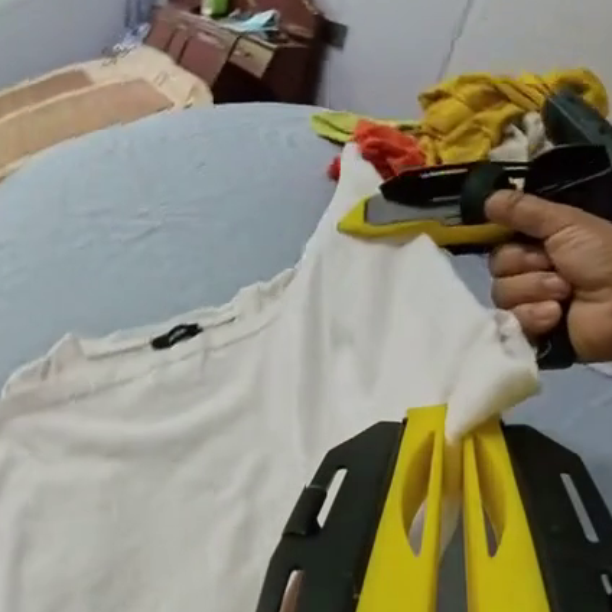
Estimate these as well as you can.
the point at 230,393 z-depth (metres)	0.50
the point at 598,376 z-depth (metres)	0.57
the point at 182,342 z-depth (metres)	0.55
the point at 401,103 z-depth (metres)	1.48
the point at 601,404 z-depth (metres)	0.53
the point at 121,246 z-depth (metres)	0.72
